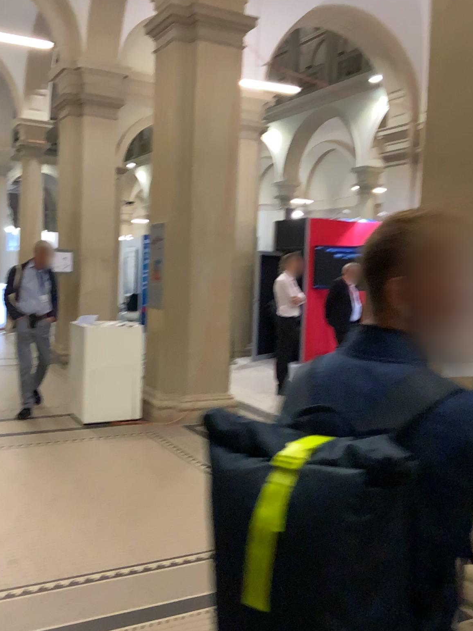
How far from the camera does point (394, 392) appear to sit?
43.8 inches

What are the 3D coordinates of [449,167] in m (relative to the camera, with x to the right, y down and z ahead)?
(1.14, -0.79, 3.49)

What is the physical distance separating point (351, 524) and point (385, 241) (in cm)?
50

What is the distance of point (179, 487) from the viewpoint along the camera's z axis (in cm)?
482

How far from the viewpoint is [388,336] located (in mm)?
1185

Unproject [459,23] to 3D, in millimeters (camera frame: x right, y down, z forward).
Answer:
(1157, -1520, 3393)

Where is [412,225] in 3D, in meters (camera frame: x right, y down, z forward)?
(0.31, -0.16, 1.17)

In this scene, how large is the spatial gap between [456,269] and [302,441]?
1.35 feet

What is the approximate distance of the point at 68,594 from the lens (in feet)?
10.6

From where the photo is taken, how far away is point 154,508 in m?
4.37

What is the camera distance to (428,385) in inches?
43.5

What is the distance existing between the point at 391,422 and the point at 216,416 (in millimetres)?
304

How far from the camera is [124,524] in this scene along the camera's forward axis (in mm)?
4097

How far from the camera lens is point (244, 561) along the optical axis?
1.03 m

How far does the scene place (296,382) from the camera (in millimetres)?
1258
